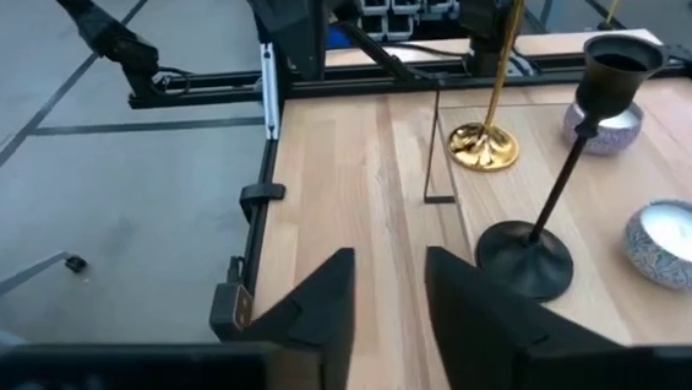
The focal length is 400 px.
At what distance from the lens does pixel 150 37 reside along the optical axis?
2759 mm

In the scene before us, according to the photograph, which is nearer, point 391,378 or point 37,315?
point 391,378

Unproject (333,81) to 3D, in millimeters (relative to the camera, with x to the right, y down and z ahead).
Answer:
(-22, -207, 722)

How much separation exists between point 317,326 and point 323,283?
1.7cm

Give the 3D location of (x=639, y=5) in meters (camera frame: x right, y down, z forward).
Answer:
(2.059, -1.326, 2.716)

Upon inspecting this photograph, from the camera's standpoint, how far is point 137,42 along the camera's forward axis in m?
0.655

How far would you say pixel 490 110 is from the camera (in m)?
0.347

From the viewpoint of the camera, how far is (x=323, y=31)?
0.916 feet

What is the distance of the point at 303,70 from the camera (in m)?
0.266

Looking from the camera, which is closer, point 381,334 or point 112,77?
point 381,334

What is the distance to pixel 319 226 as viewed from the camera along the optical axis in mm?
517

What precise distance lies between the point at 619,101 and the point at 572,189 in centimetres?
18.5

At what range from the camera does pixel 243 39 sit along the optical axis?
8.660ft

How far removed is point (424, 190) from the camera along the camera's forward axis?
53.9 cm

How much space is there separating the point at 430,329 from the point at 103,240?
5.177ft

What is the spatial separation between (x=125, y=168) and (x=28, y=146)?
0.626 m

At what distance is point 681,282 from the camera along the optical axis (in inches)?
10.04

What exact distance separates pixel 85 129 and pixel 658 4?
3.754 meters

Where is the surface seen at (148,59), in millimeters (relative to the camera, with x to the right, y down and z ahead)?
(-338, -232, 677)

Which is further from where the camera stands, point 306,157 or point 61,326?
point 61,326

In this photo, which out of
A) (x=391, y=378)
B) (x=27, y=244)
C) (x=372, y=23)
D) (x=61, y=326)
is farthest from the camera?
(x=372, y=23)

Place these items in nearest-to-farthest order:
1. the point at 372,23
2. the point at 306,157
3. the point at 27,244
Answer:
the point at 306,157 → the point at 27,244 → the point at 372,23

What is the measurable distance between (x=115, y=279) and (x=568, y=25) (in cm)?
296.2
